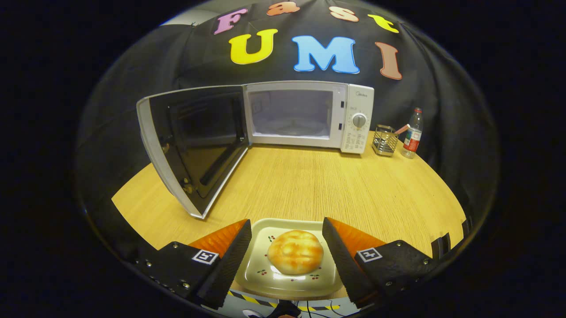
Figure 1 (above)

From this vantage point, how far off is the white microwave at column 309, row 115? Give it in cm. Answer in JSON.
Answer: {"result_cm": 40.6}
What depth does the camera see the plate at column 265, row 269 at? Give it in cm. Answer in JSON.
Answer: {"result_cm": 14.7}
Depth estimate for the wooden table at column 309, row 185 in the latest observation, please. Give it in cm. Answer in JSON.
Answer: {"result_cm": 31.2}
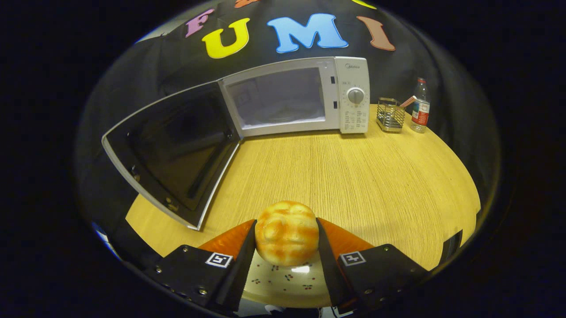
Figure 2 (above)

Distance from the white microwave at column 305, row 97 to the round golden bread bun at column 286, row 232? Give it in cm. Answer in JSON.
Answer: {"result_cm": 35.1}
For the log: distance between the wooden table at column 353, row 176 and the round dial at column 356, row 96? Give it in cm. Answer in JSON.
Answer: {"result_cm": 20.2}
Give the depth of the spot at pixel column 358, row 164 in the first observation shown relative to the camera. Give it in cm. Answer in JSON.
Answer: {"result_cm": 38.0}
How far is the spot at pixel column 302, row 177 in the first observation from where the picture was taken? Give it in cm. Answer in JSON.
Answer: {"result_cm": 33.7}
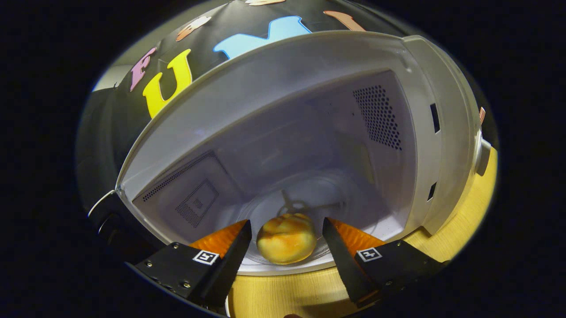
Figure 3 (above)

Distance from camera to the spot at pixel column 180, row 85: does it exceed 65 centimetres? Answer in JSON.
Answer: {"result": false}
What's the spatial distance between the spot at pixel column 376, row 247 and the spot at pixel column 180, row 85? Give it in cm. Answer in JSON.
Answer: {"result_cm": 66.2}
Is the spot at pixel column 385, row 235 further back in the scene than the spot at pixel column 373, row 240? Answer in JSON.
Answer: {"result": true}
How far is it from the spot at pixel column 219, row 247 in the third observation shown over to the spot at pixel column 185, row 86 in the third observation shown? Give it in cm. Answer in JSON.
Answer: {"result_cm": 57.0}
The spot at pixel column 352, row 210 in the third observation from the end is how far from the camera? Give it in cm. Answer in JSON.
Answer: {"result_cm": 24.1}
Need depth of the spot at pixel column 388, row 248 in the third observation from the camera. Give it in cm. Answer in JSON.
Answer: {"result_cm": 6.3}
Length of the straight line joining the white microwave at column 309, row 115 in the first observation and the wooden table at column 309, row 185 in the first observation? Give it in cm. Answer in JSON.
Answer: {"result_cm": 24.0}
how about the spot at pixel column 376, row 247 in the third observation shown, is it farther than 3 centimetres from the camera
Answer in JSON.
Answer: {"result": true}
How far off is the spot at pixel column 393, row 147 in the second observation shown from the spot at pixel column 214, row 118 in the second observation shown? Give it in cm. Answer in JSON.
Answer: {"result_cm": 45.5}
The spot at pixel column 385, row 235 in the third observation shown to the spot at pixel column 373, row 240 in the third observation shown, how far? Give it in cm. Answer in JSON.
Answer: {"result_cm": 7.6}
